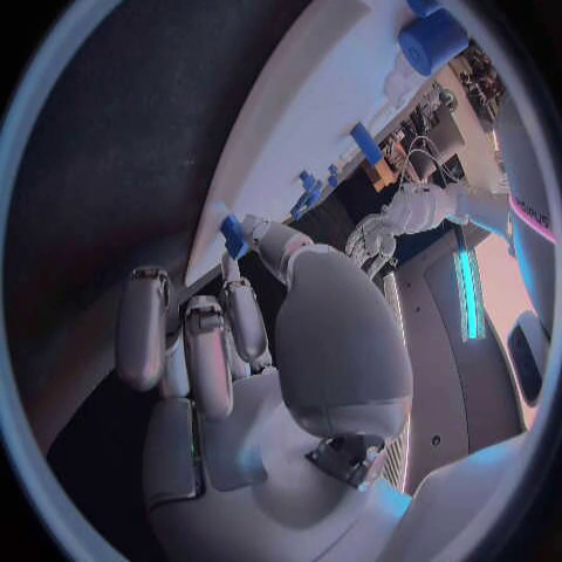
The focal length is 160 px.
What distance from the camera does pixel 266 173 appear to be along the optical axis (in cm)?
8.7

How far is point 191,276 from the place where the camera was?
0.158 metres

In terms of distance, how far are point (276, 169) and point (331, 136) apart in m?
0.060

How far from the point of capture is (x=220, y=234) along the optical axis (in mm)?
141

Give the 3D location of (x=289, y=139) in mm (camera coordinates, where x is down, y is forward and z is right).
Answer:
(-61, 72, 7)

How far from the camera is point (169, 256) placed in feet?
0.338

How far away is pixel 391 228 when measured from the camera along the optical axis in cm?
31.9

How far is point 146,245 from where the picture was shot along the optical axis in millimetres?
74

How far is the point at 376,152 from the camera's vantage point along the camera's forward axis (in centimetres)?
11.3

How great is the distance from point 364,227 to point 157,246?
0.441 m

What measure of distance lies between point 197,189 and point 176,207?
0.015 metres

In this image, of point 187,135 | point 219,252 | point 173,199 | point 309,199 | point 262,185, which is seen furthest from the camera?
point 309,199

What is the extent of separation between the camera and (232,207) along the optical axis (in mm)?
88

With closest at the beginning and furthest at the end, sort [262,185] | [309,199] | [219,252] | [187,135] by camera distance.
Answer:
[187,135], [262,185], [219,252], [309,199]

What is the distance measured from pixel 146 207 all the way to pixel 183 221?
0.108ft

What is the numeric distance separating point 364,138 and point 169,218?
0.549ft

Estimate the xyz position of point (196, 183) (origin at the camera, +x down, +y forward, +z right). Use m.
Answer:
(-0.043, 0.074, -0.044)

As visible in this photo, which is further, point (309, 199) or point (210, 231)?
point (309, 199)

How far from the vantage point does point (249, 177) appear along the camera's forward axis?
7.6 cm

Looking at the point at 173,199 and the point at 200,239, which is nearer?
the point at 173,199

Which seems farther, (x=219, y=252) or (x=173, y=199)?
(x=219, y=252)

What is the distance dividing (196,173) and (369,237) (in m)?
0.412

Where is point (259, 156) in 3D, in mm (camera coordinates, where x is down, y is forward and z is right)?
(-48, 67, -8)
